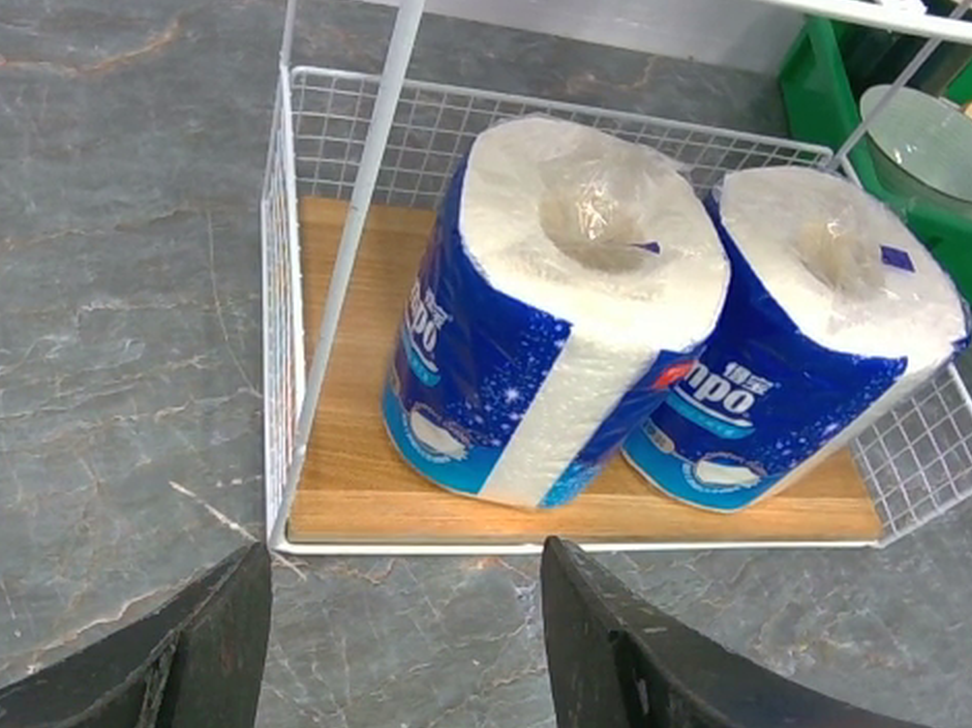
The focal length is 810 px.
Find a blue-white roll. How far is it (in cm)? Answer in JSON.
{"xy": [565, 298], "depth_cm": 25.3}
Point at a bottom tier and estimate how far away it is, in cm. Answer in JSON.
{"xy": [358, 495], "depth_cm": 33.2}
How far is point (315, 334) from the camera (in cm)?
36.8
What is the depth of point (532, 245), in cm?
26.4
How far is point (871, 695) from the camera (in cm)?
35.9
